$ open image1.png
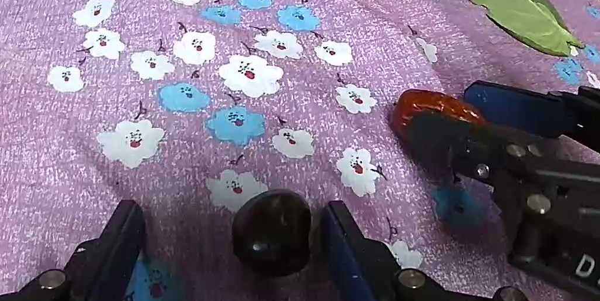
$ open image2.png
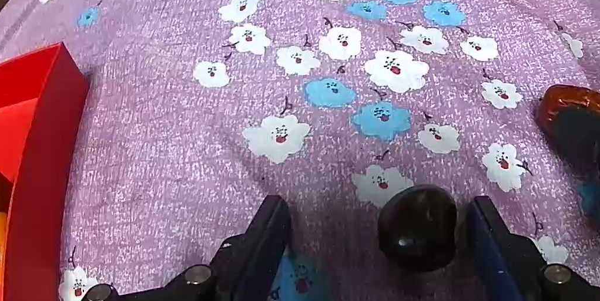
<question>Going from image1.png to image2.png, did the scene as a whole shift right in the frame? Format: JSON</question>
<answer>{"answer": "yes"}</answer>
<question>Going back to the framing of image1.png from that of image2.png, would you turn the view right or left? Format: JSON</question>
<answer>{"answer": "right"}</answer>
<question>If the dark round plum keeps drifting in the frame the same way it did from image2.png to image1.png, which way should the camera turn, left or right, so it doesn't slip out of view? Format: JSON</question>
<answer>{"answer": "left"}</answer>
